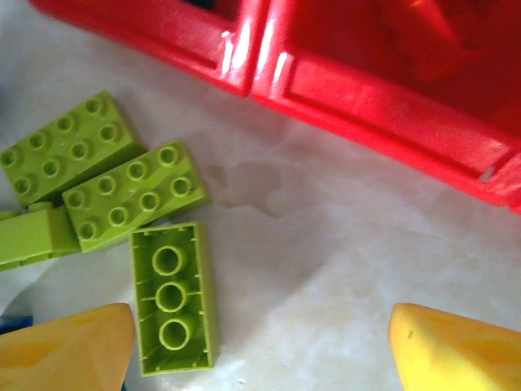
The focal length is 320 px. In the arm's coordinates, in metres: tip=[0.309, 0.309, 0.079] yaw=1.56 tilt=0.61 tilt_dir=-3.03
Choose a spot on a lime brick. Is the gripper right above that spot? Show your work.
Lime brick: at (159, 183)
Where the gripper would land: (272, 289)
Offset right in the image ≈ -0.052 m
Offset up in the image ≈ 0.050 m
Image right, in the arm's axes = (cos(yaw), sin(yaw)) = (cos(1.56), sin(1.56)) = (0.011, 1.000)
Image up, in the arm's axes = (-sin(yaw), cos(yaw)) = (-1.000, 0.011)
Move = offset right × image right + offset up × image up = -0.052 × (0.011, 1.000) + 0.050 × (-1.000, 0.011) = (-0.051, -0.051) m
New position = tip + move = (0.309, 0.309) + (-0.051, -0.051) = (0.258, 0.258) m
Distance to move = √((-0.051)² + (-0.051)²) = 0.072 m
Lined up (within 0.02 m)? 0.072 ≥ 0.02, so no
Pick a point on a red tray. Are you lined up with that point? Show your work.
Red tray: at (214, 44)
Where the gripper would land: (272, 289)
Offset right in the image ≈ -0.022 m
Offset up in the image ≈ 0.107 m
Image right, in the arm's axes = (cos(yaw), sin(yaw)) = (cos(1.56), sin(1.56)) = (0.011, 1.000)
Image up, in the arm's axes = (-sin(yaw), cos(yaw)) = (-1.000, 0.011)
Move = offset right × image right + offset up × image up = -0.022 × (0.011, 1.000) + 0.107 × (-1.000, 0.011) = (-0.107, -0.021) m
New position = tip + move = (0.309, 0.309) + (-0.107, -0.021) = (0.202, 0.288) m
Distance to move = √((-0.107)² + (-0.021)²) = 0.109 m
Lined up (within 0.02 m)? 0.109 ≥ 0.02, so no
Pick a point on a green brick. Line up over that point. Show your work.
Green brick: at (89, 140)
Where the gripper would land: (272, 289)
Offset right in the image ≈ -0.088 m
Offset up in the image ≈ 0.073 m
Image right, in the arm's axes = (cos(yaw), sin(yaw)) = (cos(1.56), sin(1.56)) = (0.011, 1.000)
Image up, in the arm's axes = (-sin(yaw), cos(yaw)) = (-1.000, 0.011)
Move = offset right × image right + offset up × image up = -0.088 × (0.011, 1.000) + 0.073 × (-1.000, 0.011) = (-0.074, -0.087) m
New position = tip + move = (0.309, 0.309) + (-0.074, -0.087) = (0.235, 0.222) m
Distance to move = √((-0.074)² + (-0.087)²) = 0.114 m
Lined up already (within 0.02 m)? 0.114 ≥ 0.02, so no
